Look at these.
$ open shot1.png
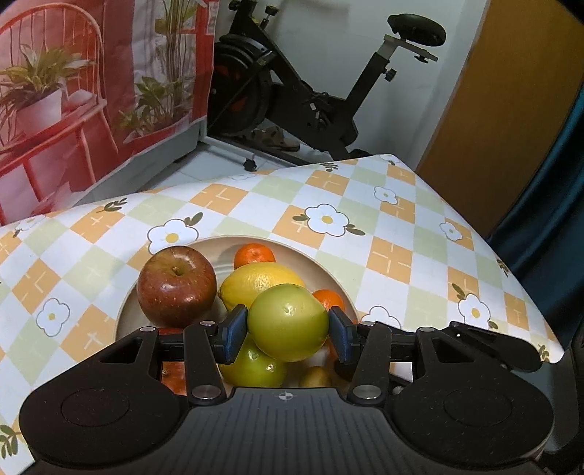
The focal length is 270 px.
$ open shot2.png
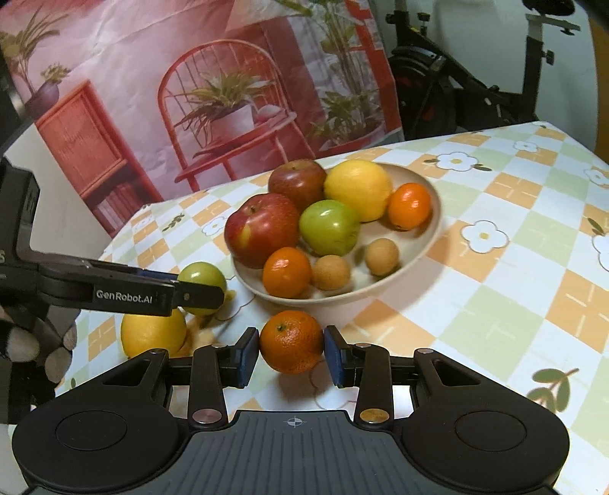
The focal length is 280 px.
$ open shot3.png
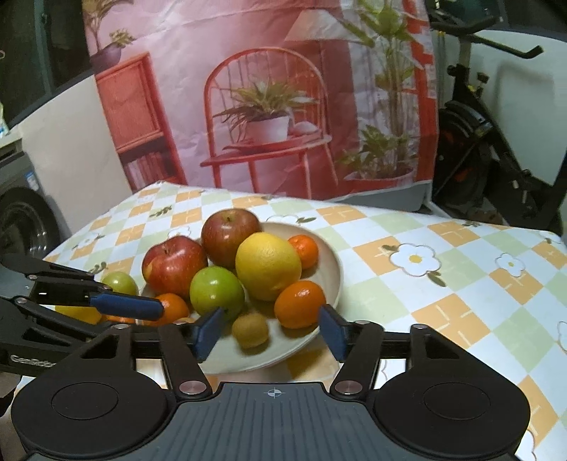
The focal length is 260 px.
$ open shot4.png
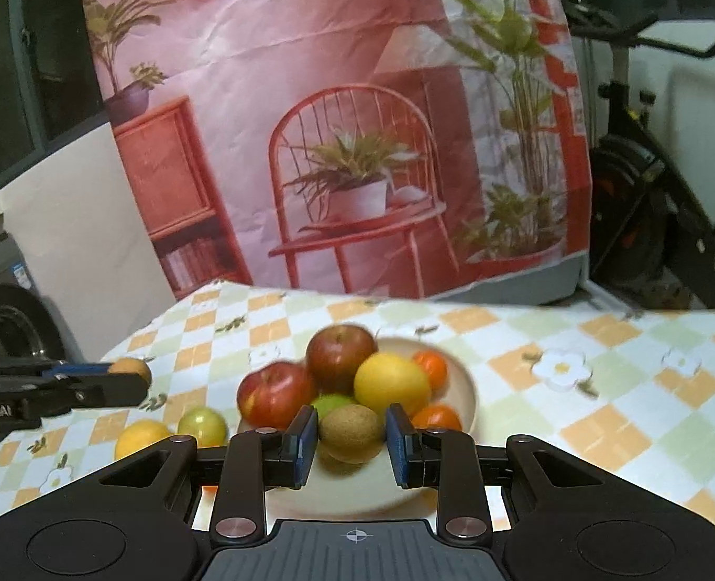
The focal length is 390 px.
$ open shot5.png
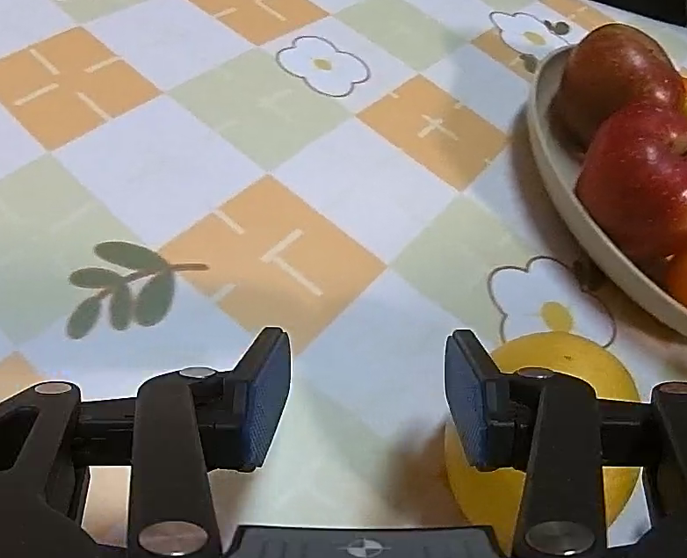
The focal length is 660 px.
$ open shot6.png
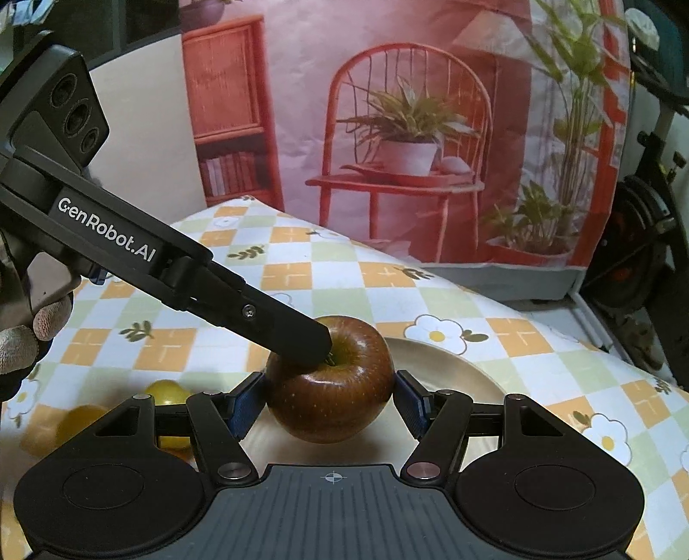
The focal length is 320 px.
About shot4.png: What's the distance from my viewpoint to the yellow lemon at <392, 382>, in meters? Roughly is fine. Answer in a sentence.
It's 0.27 m away.
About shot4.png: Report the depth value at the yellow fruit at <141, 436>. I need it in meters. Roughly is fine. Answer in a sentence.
Its depth is about 0.27 m.
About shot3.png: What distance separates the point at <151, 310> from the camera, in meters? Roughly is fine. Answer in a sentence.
Its depth is about 0.19 m.
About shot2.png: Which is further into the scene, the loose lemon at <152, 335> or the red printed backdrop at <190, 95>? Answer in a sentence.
The farther one is the red printed backdrop.
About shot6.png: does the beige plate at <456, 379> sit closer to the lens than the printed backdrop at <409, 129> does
yes
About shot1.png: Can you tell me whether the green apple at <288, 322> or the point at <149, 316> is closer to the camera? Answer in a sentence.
The closer one is the green apple at <288, 322>.
